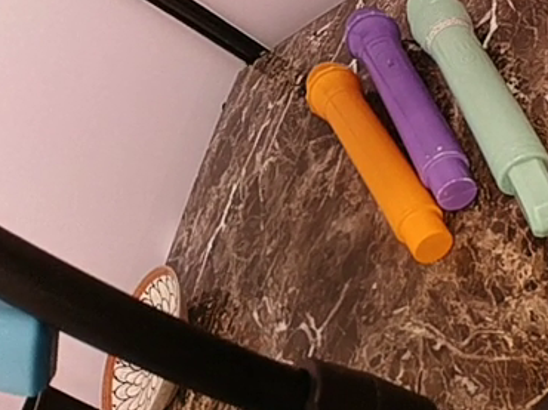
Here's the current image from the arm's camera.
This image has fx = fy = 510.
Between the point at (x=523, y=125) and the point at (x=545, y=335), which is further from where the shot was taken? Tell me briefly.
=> The point at (x=523, y=125) is more distant.
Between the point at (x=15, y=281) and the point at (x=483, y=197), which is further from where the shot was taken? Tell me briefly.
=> The point at (x=483, y=197) is more distant.
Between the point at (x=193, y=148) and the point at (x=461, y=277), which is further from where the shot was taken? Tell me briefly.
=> The point at (x=193, y=148) is more distant.
